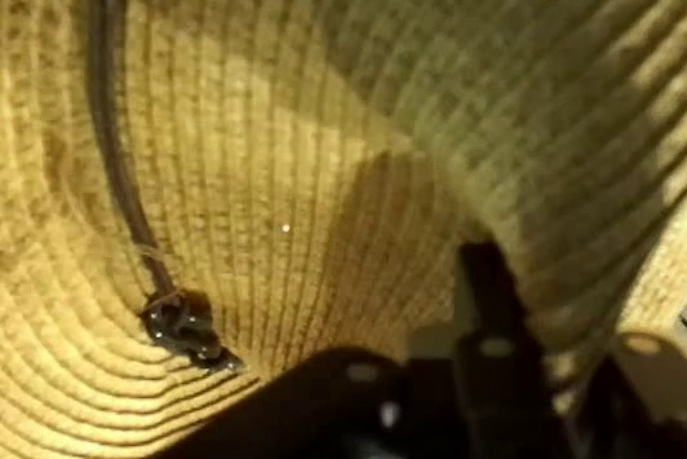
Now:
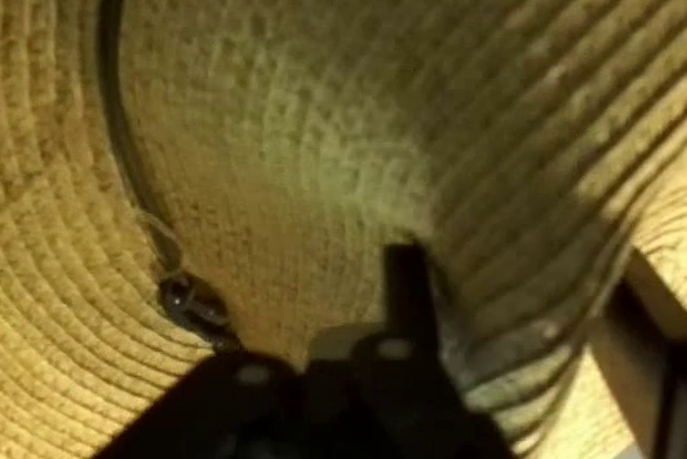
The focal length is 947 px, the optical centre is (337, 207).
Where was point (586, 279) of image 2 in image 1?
moved
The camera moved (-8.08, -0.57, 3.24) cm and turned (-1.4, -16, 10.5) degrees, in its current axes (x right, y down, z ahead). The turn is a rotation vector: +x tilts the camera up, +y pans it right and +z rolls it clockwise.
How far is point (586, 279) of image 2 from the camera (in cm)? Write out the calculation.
Same point in image 1: it moved, so can't triangulate
Depth by eye: about 13.4 cm
